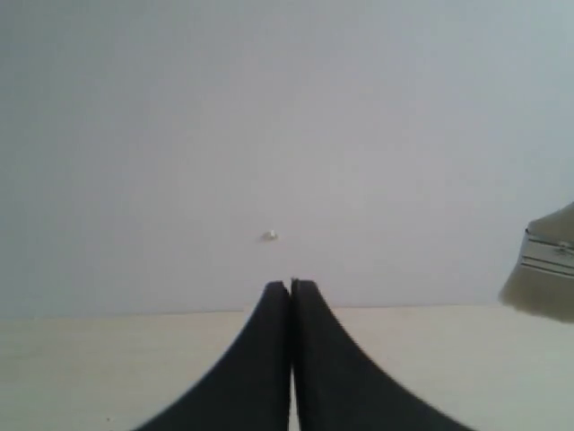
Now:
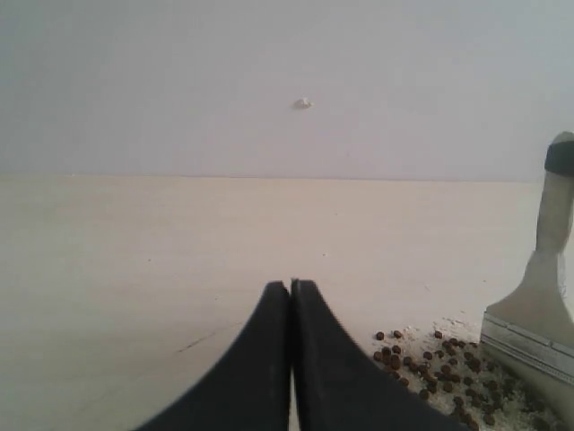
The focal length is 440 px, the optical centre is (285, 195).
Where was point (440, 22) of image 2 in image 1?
[386, 169]
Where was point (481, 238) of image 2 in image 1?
[448, 375]
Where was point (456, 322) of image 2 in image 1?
out of view
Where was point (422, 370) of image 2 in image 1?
out of view
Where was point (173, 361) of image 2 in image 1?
out of view
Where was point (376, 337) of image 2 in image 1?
out of view
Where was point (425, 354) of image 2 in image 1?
out of view
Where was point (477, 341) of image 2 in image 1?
out of view
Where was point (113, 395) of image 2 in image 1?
out of view
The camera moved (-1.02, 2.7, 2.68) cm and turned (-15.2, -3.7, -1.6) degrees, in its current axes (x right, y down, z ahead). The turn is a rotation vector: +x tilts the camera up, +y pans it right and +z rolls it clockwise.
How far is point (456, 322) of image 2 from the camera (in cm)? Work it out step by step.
In image 1: out of view, so can't triangulate
Depth by eye ≈ 43.9 cm
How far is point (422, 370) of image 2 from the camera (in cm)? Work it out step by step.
In image 1: out of view, so can't triangulate
Depth by eye ≈ 37.7 cm
